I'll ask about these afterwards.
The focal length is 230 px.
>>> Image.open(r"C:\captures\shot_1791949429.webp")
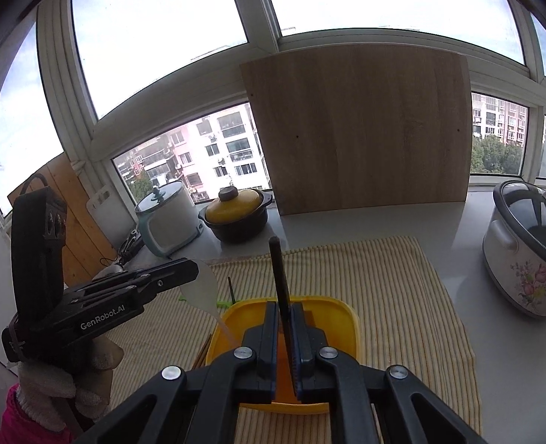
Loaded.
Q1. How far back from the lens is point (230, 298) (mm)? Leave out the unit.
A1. 425

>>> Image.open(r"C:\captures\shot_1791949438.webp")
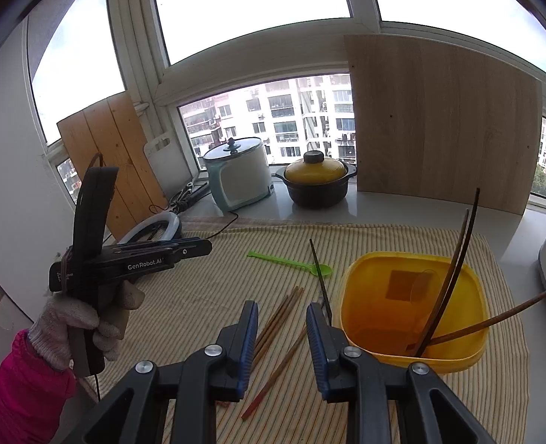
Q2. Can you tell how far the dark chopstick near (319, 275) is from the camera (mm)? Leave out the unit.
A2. 373

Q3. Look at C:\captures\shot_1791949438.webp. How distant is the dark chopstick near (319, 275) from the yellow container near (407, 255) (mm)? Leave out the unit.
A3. 189

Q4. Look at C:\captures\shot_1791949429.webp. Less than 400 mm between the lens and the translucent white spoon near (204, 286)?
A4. Yes

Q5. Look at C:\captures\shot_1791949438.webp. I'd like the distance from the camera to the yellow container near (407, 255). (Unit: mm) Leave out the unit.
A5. 202

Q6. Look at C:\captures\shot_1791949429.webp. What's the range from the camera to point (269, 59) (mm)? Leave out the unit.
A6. 417

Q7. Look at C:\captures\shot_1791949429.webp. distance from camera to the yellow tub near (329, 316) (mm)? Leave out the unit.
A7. 226

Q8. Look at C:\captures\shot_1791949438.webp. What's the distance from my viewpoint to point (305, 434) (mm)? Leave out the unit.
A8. 179

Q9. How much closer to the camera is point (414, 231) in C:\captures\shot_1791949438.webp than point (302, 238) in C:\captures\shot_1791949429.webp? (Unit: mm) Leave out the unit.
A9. 122

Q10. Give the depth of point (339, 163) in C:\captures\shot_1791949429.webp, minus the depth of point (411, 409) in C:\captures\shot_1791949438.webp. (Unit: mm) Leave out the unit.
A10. 480

